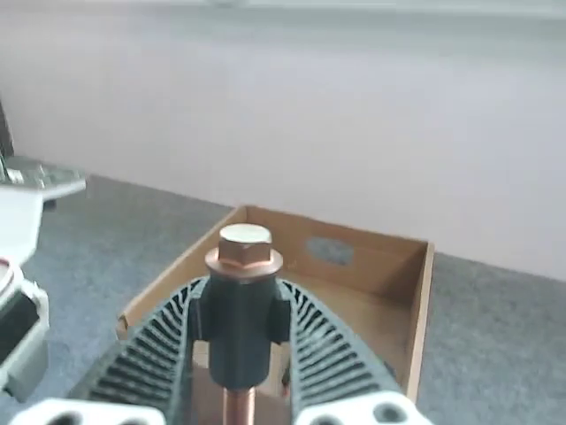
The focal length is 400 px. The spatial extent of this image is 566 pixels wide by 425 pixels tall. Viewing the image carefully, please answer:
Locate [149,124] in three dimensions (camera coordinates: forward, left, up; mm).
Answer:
(560, 195, 124)

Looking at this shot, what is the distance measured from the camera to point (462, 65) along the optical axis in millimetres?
372

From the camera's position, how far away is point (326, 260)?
0.409 meters

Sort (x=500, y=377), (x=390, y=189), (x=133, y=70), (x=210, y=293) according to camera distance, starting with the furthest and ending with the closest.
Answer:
(x=133, y=70) > (x=390, y=189) > (x=500, y=377) > (x=210, y=293)

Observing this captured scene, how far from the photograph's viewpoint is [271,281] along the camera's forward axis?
4.31 inches

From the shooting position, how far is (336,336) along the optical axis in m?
0.096

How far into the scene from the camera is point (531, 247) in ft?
1.374

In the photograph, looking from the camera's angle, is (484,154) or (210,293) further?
(484,154)

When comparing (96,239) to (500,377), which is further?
(96,239)

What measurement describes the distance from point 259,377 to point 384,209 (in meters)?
0.375

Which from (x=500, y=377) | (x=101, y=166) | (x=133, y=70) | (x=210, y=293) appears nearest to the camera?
(x=210, y=293)

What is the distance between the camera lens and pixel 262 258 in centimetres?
10.8

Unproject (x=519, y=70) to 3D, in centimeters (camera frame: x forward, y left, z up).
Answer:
(35.5, -20.5, 12.6)

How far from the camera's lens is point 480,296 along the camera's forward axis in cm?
40.2

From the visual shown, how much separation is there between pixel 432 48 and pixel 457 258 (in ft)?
0.759

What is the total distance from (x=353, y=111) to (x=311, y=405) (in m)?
0.391

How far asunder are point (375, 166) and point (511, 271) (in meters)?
0.189

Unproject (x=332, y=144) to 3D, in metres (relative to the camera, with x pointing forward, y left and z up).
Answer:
(0.460, -0.049, 0.079)

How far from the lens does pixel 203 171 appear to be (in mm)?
555

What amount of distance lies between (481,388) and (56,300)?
37.4 centimetres

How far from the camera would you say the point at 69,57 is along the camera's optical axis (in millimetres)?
569

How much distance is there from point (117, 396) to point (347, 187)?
416 mm

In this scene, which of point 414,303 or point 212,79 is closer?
point 414,303
